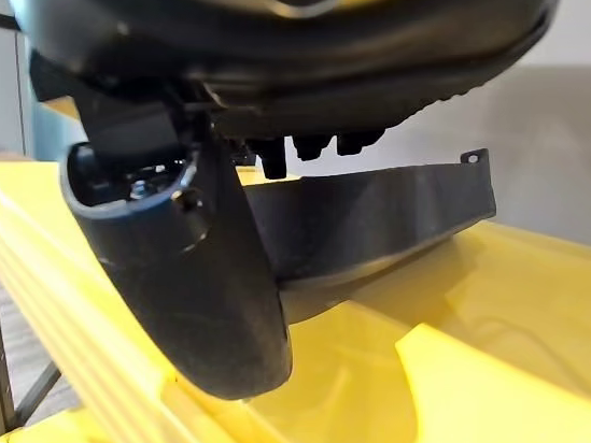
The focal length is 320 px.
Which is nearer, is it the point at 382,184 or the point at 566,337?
the point at 382,184

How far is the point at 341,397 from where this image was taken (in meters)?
0.123

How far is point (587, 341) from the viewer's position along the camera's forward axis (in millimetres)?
176

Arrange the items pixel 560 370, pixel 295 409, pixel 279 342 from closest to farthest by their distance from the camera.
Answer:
pixel 279 342 → pixel 295 409 → pixel 560 370

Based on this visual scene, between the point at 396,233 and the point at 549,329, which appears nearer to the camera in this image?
the point at 396,233

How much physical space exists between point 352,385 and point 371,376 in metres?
0.011

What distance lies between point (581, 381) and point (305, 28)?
19.2 cm

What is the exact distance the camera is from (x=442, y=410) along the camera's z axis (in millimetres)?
129

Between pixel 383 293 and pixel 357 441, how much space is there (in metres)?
0.094

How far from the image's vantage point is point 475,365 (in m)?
0.153

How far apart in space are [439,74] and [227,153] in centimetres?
4.2

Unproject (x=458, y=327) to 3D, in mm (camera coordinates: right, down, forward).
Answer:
(86, 56, 178)

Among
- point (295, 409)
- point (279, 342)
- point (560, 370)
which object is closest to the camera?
point (279, 342)

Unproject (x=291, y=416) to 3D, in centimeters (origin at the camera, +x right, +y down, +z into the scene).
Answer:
(-0.2, 6.7, 11.1)

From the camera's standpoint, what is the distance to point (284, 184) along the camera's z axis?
0.093 meters

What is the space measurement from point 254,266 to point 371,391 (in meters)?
0.093

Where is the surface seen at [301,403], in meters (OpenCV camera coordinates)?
(0.002, 0.065, 0.116)

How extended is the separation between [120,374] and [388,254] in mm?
113

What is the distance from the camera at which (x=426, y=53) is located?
0.056 m

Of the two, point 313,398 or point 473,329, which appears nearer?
point 313,398

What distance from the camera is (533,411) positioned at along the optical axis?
0.133 metres

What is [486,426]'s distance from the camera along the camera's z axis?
0.411 ft

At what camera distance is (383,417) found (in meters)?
0.120
